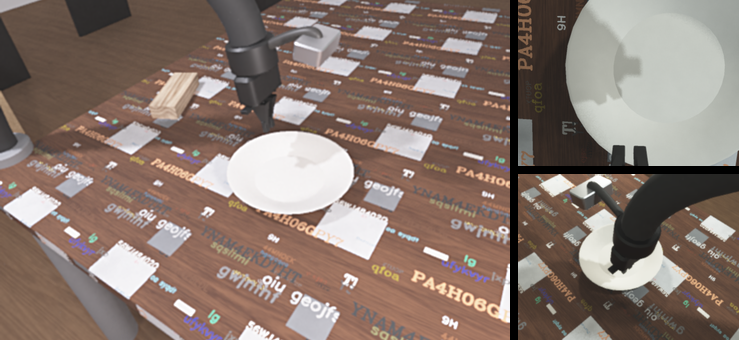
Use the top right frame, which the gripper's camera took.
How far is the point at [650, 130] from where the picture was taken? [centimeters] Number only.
19.3

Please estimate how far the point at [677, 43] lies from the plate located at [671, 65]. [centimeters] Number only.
2.2

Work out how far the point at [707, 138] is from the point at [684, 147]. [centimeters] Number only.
2.3

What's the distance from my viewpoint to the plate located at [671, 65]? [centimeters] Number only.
18.5

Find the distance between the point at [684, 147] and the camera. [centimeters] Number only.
18.8

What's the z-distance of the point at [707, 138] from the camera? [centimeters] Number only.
18.7

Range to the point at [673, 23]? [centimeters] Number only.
17.7

